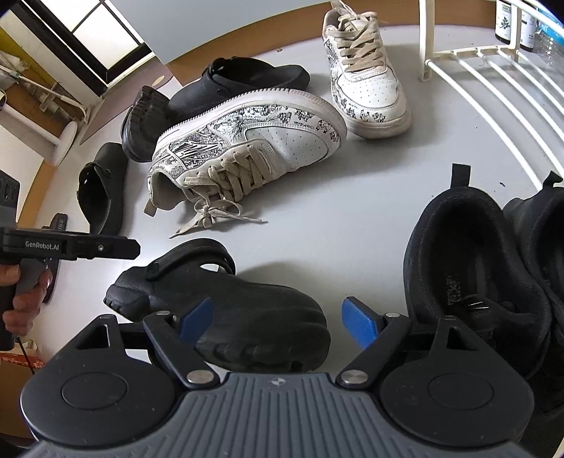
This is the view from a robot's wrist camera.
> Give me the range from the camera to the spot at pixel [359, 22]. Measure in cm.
Roughly 28.0 centimetres.
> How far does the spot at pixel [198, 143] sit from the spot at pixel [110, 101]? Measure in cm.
About 99.6 centimetres apart.
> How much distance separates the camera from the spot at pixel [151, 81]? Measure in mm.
It's roughly 728 millimetres from the lens.
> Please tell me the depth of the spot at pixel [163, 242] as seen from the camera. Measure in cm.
38.1 centimetres or so.
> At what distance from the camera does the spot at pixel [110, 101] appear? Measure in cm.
About 86.6 centimetres from the camera.
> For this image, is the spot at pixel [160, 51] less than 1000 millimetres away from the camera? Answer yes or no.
yes
